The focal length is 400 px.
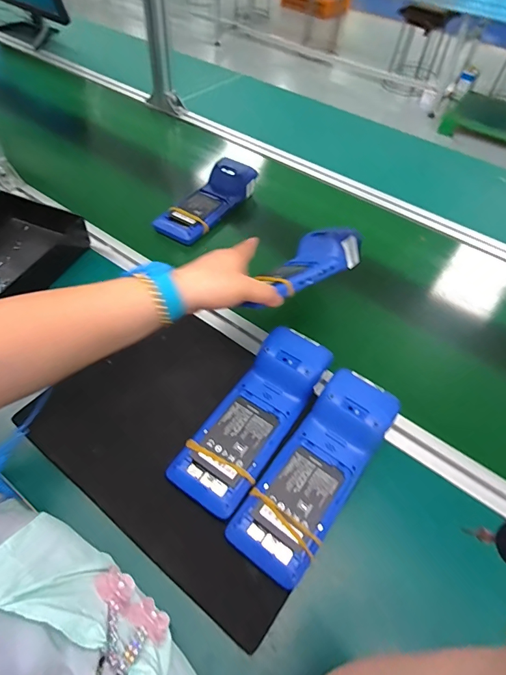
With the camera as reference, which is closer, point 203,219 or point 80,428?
point 80,428

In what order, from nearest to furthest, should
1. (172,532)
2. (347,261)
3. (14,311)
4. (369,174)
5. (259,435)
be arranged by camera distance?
(14,311) < (172,532) < (259,435) < (347,261) < (369,174)

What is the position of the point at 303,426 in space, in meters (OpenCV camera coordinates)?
(0.056, 0.099, 0.443)

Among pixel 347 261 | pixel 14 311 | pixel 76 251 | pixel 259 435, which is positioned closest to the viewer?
pixel 14 311

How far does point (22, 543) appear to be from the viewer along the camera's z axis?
0.295 meters

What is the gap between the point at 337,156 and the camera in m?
1.062

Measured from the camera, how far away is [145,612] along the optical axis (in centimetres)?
32.4

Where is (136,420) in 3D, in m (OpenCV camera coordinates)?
(-0.136, 0.097, 0.466)

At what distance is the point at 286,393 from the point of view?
0.463m

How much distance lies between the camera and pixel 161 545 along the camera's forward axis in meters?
0.381

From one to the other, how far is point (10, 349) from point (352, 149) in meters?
0.975

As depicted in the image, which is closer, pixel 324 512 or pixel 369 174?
pixel 324 512

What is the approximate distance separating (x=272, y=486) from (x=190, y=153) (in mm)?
918

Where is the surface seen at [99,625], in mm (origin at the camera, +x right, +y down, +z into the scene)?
(-109, 204, 282)

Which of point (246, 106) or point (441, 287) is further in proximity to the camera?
point (246, 106)

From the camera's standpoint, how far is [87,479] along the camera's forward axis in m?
0.422

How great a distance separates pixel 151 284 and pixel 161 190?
32.79 inches

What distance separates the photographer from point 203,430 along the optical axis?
43.7cm

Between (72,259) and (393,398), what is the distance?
1.732 feet

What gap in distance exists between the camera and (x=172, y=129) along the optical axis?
1033 mm

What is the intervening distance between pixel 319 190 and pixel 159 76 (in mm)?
494

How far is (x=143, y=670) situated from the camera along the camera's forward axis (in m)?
0.272

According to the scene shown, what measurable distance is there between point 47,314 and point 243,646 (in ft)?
1.106
